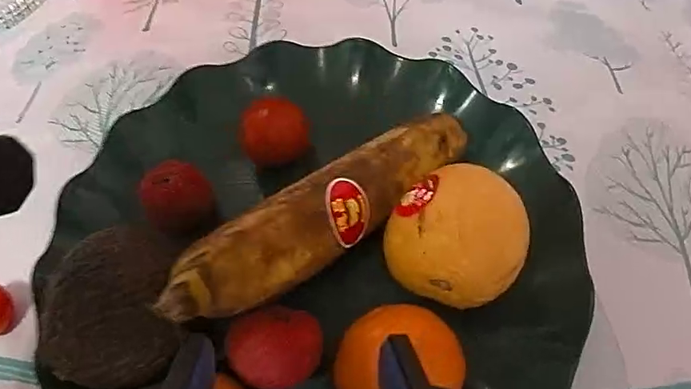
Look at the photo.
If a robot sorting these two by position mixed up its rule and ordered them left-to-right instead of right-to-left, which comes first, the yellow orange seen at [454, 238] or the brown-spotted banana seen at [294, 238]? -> the brown-spotted banana
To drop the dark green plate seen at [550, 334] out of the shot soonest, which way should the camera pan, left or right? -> left
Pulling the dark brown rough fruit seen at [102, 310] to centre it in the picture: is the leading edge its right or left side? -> right
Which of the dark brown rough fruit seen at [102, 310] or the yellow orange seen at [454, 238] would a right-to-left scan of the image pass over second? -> the dark brown rough fruit
